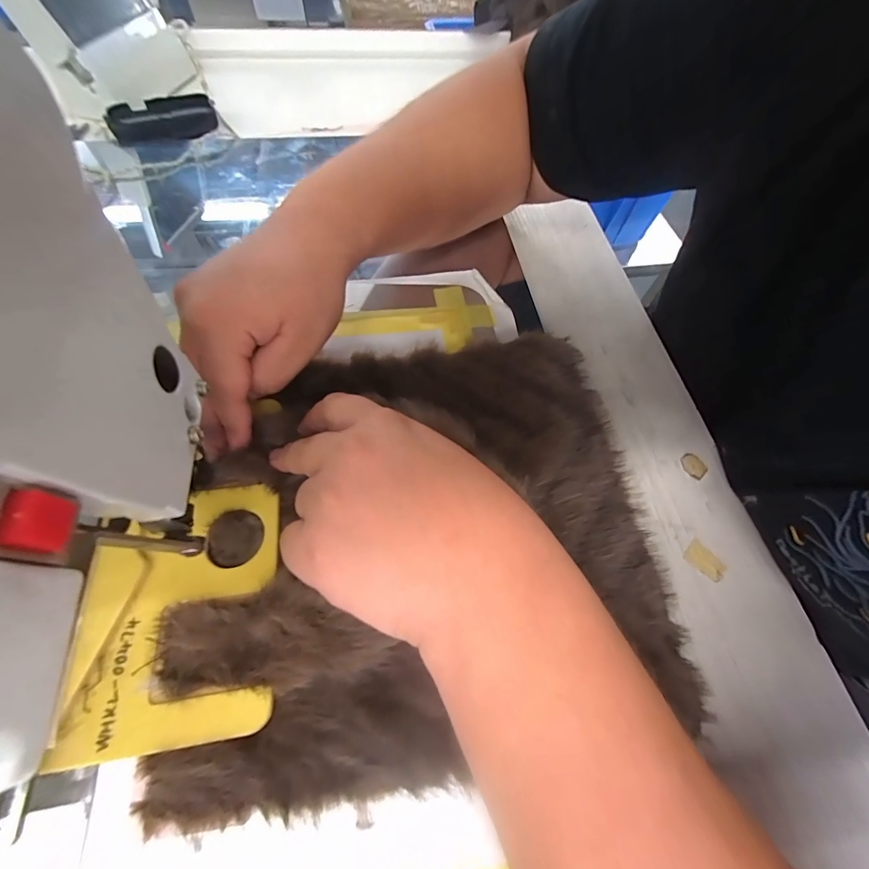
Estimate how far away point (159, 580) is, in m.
0.186
